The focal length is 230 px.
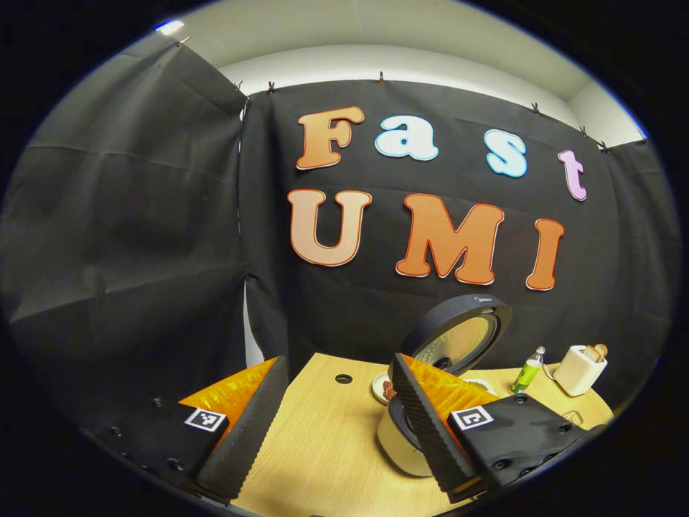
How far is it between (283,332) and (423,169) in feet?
3.389

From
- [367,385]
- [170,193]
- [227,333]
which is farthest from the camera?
[227,333]

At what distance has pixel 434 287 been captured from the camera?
762mm

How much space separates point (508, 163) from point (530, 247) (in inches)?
14.23

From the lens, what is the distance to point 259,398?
0.287 feet

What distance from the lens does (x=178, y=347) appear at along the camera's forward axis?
0.549 meters

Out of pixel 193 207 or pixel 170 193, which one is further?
pixel 193 207

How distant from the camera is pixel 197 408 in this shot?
0.063 m

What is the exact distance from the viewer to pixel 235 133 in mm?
854

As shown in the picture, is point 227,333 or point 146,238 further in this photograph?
point 227,333

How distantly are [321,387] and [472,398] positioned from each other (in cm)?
67.5

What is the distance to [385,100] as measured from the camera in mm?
735

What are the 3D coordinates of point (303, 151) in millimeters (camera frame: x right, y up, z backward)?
(-167, 505, -852)

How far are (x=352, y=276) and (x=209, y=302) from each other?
0.548 metres

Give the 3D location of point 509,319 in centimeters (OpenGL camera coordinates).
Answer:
(31.9, -13.2, -34.5)

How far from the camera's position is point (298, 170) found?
0.871 m

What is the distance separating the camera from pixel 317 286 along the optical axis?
90.8cm

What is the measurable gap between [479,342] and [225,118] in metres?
1.289

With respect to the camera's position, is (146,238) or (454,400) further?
(146,238)

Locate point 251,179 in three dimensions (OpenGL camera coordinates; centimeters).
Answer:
(-41.3, 40.6, -91.3)

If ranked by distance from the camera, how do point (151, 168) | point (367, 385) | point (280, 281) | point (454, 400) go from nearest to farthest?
point (454, 400) < point (151, 168) < point (367, 385) < point (280, 281)

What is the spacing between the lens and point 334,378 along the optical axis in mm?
677

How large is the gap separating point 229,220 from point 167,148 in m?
0.442
